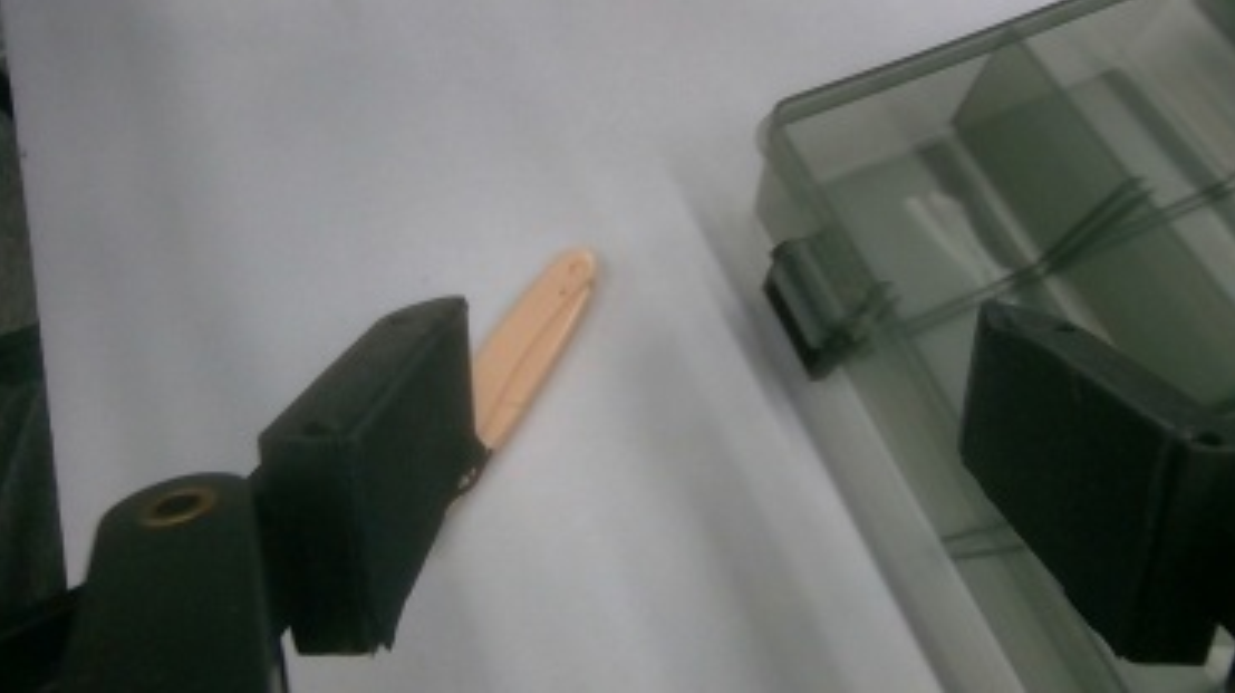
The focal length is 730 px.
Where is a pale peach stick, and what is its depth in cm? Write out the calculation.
Location: (533, 339)
Edges: (500, 326), (557, 361)
Apparent span = sqrt((557 - 500)**2 + (361 - 326)**2) = 67 px
Real span ~ 1.6 cm
Depth = focal length * real span / apparent span = 730 * 1.6 / 67 = 17.4 cm
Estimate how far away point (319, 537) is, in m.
0.067
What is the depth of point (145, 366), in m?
0.179
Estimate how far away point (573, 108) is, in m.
0.209
